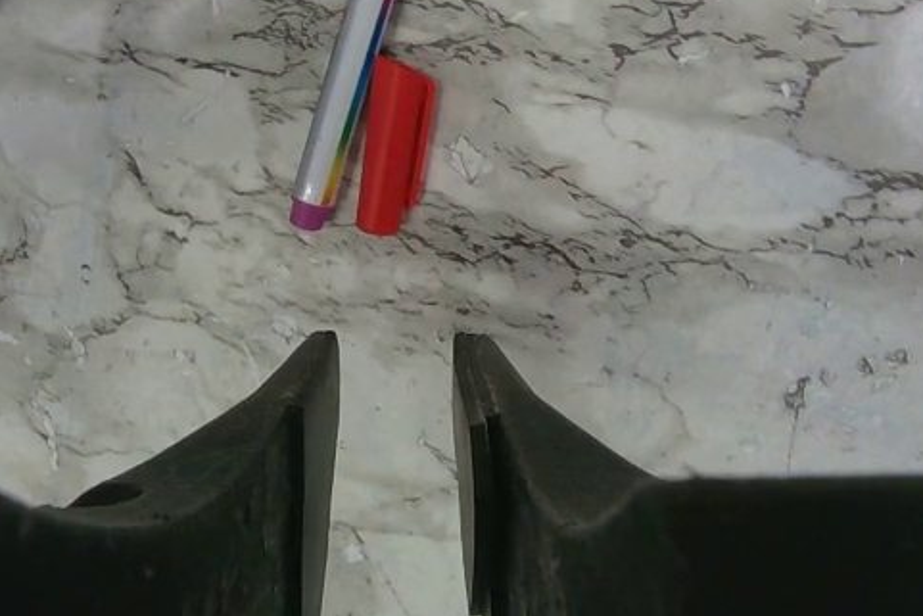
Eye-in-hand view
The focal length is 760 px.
I need the image direction: is the red pen cap at (400,96) up or down from the purple cap at (306,215) in this shot? up
Compared with 3.3 cm, is the red pen cap at (400,96) wider? Return a boolean. false
Considering only horizontal position, should the purple cap at (306,215) be moved right or left to be centred in the frame? right
